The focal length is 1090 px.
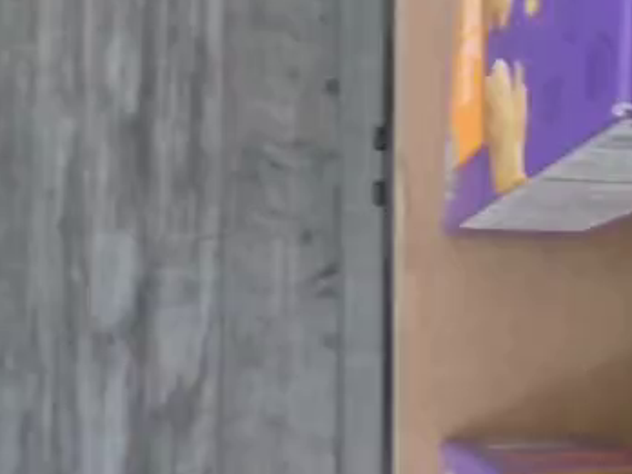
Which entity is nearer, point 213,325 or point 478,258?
point 478,258

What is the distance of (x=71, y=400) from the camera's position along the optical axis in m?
0.434

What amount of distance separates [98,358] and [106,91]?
0.350 ft

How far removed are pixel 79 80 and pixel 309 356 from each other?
0.145 metres

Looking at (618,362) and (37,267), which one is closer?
(618,362)

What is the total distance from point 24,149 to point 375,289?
0.150m

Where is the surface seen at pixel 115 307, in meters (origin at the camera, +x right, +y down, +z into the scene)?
(-0.079, 0.028, 0.438)

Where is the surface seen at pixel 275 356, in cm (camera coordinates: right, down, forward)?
(-1.6, 4.8, 43.9)

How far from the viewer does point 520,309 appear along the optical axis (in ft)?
1.226

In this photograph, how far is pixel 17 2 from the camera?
0.449 m

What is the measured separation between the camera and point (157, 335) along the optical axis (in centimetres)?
43.8

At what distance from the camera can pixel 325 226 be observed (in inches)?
17.53

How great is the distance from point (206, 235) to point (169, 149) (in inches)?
1.48

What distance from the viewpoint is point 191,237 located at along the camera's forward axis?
1.452 feet

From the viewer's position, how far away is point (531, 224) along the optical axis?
1.110ft

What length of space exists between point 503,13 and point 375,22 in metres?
0.188

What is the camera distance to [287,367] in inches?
17.29

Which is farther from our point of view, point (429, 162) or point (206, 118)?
point (206, 118)

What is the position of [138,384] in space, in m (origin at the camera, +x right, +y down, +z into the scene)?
(-0.069, 0.058, 0.436)

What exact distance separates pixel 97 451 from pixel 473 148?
0.684 feet

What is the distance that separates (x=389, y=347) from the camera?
398 millimetres
